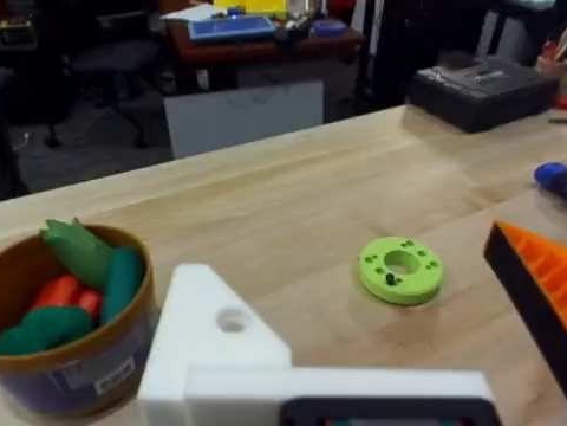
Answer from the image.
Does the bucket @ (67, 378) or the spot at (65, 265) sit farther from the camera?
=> The spot at (65, 265)
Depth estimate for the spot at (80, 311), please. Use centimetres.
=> 32.1 centimetres
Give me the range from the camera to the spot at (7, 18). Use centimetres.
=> 248.2 centimetres
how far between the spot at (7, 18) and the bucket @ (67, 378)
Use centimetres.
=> 288.4 centimetres
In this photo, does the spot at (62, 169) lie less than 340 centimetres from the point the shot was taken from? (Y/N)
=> Y
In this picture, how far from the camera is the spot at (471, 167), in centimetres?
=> 65.6 centimetres
